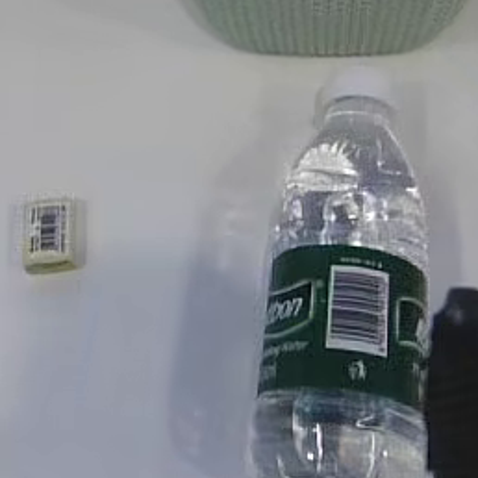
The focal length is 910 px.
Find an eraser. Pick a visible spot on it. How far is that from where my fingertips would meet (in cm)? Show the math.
Where the fingertips would meet: at (187, 318), depth ≈ 12.1 cm
Eraser: at (49, 232), depth ≈ 40.1 cm
Ahead = object depth − fingertip depth = 40.1 − 12.1 = 28.0 cm
Right of the fingertips ≈ -6.4 cm
Down from the fingertips ≈ 2.1 cm
Total distance = √(ahead² + right² + down²) = √(28.0² + (-6.4)² + 2.1²) = 28.8 cm
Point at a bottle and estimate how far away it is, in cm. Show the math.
Pixel: (345, 312)
Opposite edges: (271, 279), (424, 296)
Size in the image = √((424 − 271)² + (296 − 279)²) = 154 px
Actual size ≈ 5.6 cm
Distance from the camera = focal length × actual size ÷ size in the image = 910 × 5.6 ÷ 154 = 33.1 cm
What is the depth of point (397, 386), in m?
0.309
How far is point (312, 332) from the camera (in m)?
0.319
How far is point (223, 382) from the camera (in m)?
0.369
